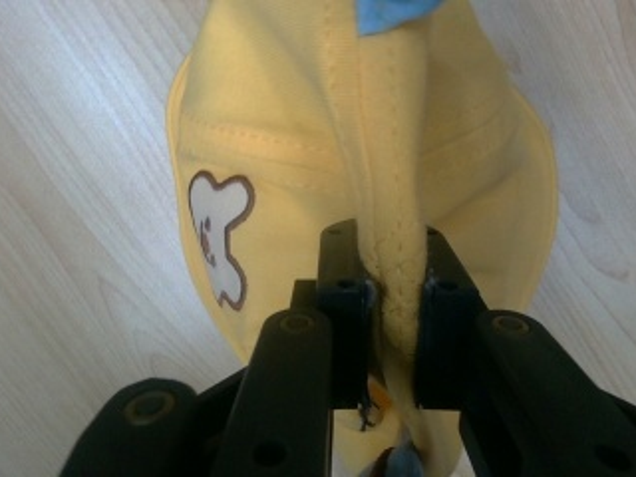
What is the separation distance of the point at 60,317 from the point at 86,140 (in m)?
0.090

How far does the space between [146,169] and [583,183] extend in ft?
0.691

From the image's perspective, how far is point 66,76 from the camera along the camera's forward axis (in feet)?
0.664

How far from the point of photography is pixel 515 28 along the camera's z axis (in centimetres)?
19.2

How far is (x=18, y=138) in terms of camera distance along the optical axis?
0.683ft

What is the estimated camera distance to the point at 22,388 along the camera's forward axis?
0.230m

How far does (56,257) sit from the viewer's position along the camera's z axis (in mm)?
218

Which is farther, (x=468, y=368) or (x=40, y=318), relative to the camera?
(x=40, y=318)

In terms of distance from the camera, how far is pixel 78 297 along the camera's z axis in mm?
221

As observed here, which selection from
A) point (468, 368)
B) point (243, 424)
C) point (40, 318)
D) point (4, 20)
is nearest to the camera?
point (243, 424)

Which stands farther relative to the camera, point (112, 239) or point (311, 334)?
point (112, 239)

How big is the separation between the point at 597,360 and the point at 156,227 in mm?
236

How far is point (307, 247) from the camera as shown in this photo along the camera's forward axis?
129 millimetres

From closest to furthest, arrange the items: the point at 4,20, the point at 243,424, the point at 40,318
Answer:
1. the point at 243,424
2. the point at 4,20
3. the point at 40,318

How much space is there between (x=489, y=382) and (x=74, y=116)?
21.4 cm

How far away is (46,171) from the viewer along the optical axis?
0.210 meters

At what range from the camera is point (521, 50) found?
0.194 metres

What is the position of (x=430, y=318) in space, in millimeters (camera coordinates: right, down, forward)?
(20, 15, 77)

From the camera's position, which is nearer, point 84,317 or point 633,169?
point 633,169

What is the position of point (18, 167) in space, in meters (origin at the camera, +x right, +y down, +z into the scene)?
(-0.143, -0.034, 0.211)

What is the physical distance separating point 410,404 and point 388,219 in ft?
0.124

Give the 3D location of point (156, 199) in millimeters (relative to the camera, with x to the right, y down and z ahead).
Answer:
(-78, -19, 211)

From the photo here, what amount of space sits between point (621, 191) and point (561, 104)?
5.3 centimetres
